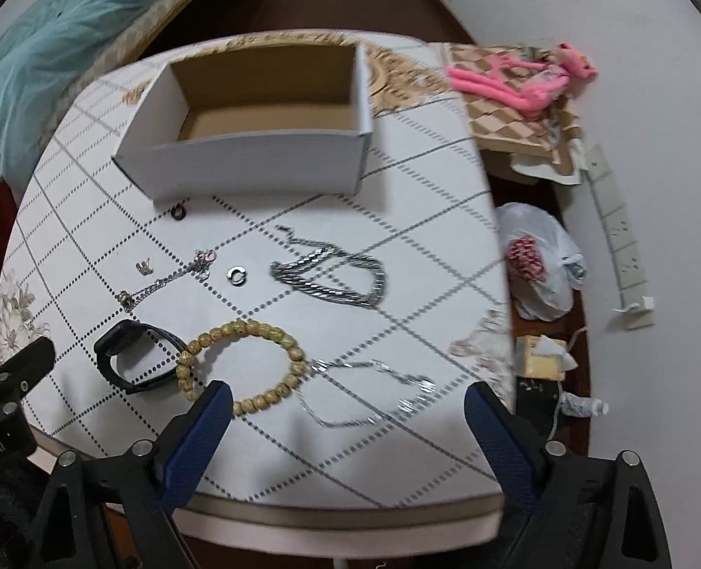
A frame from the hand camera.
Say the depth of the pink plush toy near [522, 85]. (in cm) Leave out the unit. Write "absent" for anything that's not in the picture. 57.7
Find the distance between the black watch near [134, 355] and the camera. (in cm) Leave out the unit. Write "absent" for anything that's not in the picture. 18.2
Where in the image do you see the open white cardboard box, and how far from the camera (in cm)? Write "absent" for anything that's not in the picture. [252, 168], 19.6 centimeters
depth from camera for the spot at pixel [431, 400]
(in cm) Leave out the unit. 19.2
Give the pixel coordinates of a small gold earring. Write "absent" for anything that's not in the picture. [144, 267]
